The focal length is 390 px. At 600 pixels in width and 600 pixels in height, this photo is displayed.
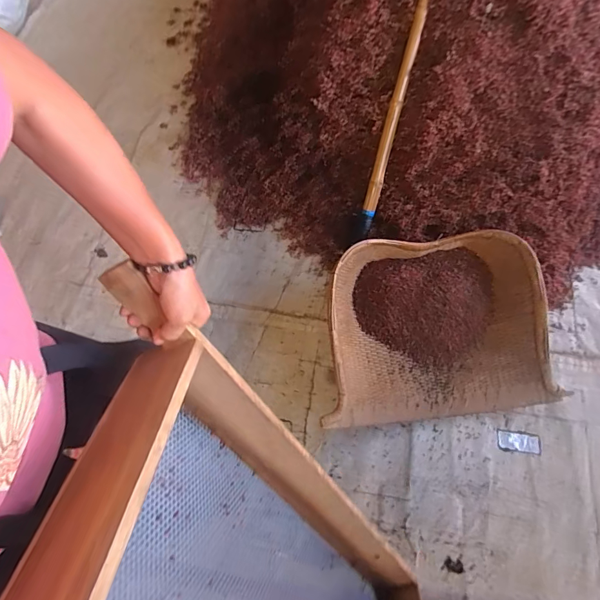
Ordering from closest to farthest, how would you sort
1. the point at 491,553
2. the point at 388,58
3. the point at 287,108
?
the point at 491,553 → the point at 388,58 → the point at 287,108

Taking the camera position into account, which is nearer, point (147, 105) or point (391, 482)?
point (391, 482)

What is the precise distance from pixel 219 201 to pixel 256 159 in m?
0.21

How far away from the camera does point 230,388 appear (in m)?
0.53

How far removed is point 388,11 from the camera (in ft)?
3.61

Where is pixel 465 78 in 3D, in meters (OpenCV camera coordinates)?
(0.461, -0.617, 1.075)

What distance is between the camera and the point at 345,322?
3.854 feet

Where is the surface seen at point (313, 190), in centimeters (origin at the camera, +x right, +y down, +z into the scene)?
(4.8, -39.5, 138.7)

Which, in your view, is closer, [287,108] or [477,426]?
[477,426]

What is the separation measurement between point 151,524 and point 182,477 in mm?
70

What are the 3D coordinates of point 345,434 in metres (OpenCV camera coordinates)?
(0.137, 0.405, 1.162)

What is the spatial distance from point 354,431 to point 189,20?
1990mm

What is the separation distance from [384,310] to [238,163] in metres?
0.80

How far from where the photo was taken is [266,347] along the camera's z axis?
1272 mm

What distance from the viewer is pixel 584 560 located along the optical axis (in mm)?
1005

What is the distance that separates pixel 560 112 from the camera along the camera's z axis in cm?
110.7

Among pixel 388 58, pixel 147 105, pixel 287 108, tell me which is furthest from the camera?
pixel 147 105

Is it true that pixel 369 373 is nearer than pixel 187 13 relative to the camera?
Yes

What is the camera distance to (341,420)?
3.523ft

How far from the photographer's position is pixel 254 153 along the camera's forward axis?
4.715ft

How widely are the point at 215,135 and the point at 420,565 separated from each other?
1603 millimetres

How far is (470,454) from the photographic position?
1.12m

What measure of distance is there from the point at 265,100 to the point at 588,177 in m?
1.08
